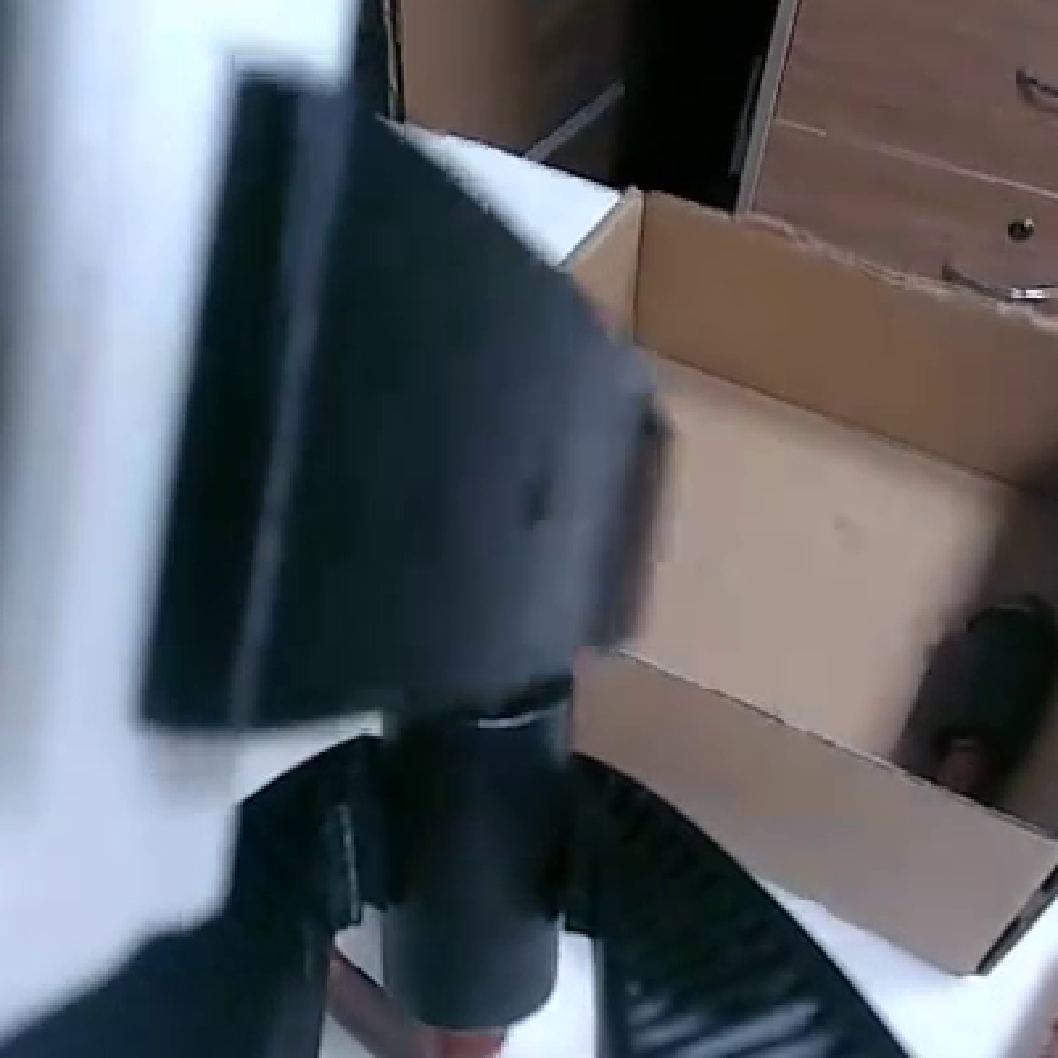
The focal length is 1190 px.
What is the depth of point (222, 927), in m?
0.101
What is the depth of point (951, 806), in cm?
20.3
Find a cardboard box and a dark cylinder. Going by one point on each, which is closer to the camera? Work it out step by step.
Cardboard box: pixel (906, 452), depth ≈ 33.3 cm
Dark cylinder: pixel (473, 782), depth ≈ 11.9 cm
Compare the depths: 11.9 < 33.3
Answer: dark cylinder
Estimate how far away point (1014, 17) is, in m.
0.943
